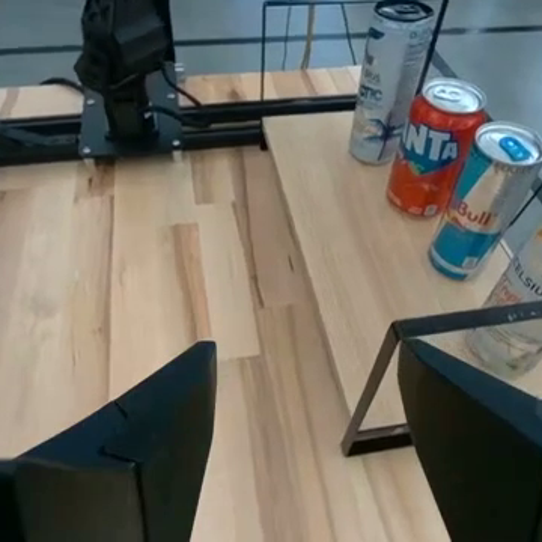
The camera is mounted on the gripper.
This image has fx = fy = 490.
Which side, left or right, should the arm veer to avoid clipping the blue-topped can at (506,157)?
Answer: left
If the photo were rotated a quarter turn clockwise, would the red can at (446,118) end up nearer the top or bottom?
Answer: bottom
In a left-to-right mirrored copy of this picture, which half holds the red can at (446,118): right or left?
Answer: left
